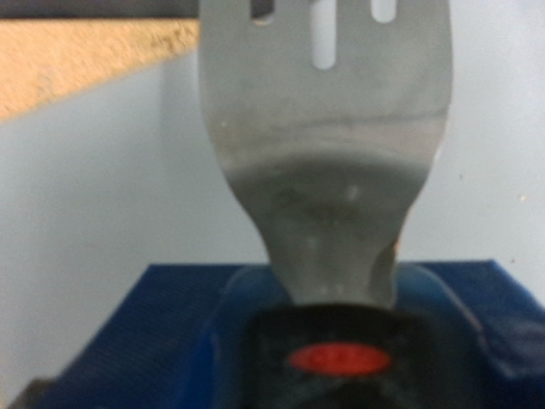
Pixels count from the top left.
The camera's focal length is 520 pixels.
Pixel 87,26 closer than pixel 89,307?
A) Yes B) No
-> B)
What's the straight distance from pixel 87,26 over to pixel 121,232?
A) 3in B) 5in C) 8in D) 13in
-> D)
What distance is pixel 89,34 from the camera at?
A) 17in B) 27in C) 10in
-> A)
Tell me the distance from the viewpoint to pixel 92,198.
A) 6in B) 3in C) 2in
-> A)
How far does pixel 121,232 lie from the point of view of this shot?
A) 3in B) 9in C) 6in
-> C)
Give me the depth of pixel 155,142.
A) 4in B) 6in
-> B)
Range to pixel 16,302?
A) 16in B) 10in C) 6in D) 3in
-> C)
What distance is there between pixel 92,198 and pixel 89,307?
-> 1in
